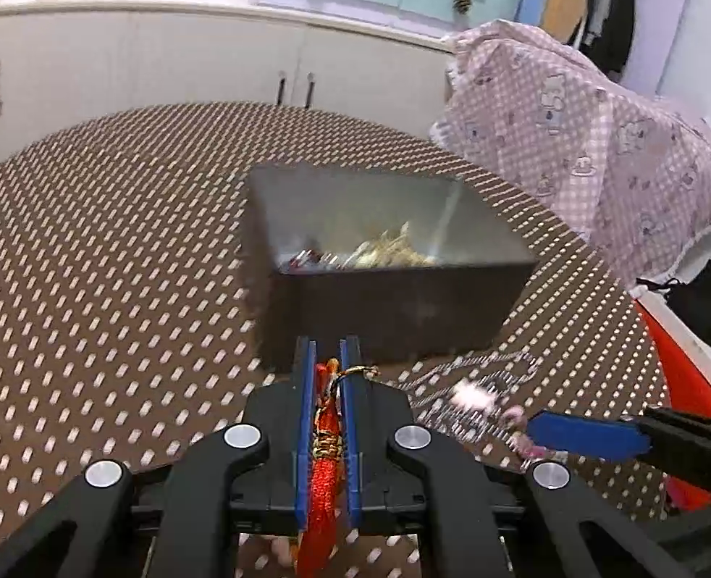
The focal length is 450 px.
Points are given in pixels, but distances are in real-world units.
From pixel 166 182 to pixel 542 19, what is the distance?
1.181m

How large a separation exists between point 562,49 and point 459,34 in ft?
1.046

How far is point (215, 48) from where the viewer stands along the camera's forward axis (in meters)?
0.830

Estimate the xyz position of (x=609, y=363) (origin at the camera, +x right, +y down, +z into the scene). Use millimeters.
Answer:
(183, 58, 283)

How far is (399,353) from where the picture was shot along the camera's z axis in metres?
0.232

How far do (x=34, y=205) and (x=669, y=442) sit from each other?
39.3cm

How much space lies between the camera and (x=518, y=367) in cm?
25.9

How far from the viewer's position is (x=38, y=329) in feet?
0.605

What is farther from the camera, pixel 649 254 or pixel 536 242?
pixel 649 254

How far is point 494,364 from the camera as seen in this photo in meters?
0.256

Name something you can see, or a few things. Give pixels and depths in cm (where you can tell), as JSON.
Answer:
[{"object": "dark gray box", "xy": [383, 256]}, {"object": "round table", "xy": [72, 263], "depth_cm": 22.5}, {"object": "red tassel charm", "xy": [325, 487]}]

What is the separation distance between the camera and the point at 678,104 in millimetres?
1044

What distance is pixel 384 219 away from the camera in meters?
0.287

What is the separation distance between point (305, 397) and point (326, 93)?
1017mm

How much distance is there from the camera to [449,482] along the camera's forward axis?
6.9cm

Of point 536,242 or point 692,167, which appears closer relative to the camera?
point 536,242

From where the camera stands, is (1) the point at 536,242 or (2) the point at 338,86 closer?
(1) the point at 536,242

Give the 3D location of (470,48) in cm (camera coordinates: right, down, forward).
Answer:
(30.7, -60.7, 100.1)
